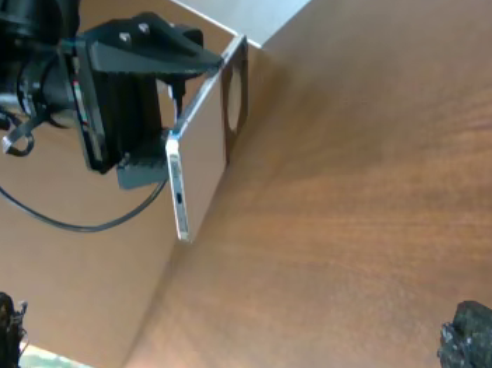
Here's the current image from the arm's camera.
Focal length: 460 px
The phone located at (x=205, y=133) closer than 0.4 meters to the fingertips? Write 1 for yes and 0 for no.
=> 1
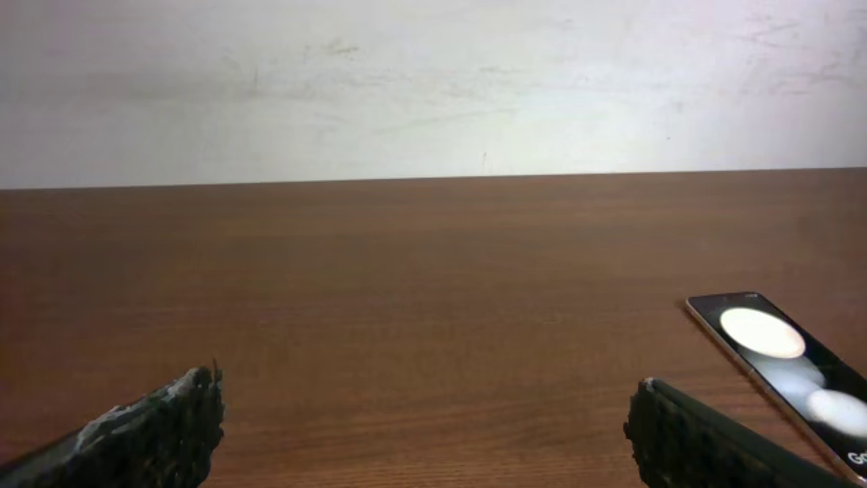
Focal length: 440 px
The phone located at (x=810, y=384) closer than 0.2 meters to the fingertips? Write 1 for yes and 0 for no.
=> 0
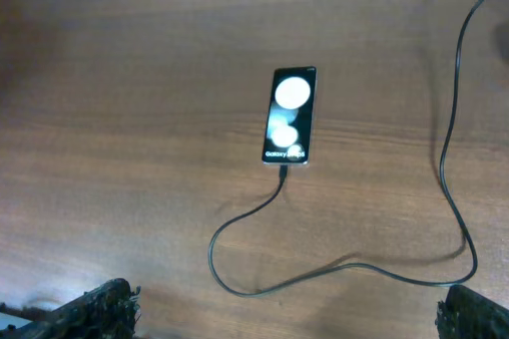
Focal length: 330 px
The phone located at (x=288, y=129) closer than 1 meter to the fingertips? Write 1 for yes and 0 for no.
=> 1
